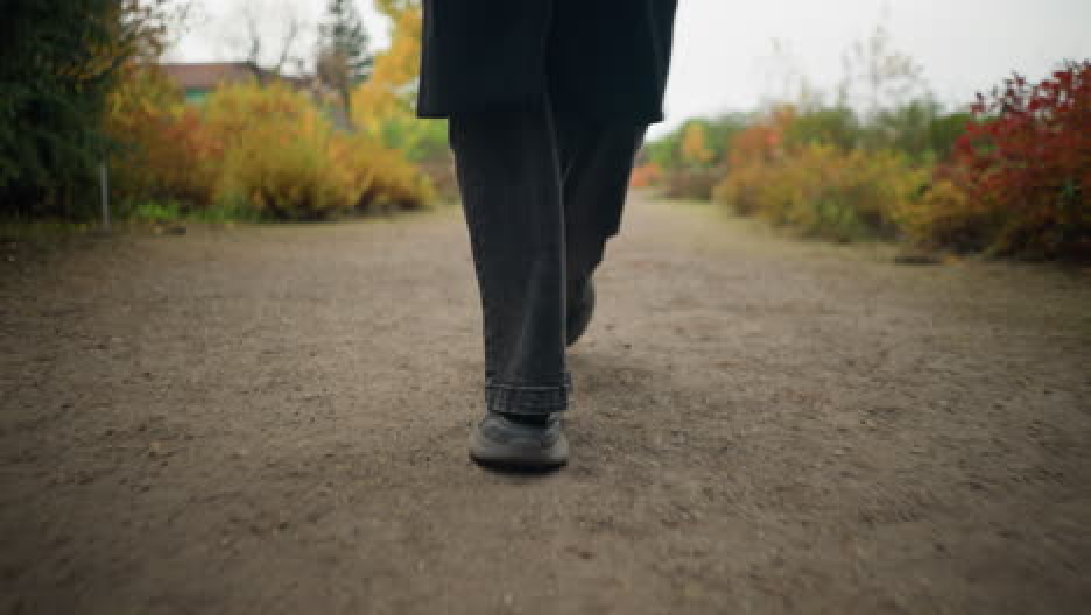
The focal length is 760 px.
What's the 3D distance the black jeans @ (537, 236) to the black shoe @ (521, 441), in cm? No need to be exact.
26 centimeters

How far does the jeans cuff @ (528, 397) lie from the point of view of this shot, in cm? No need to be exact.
98 centimeters

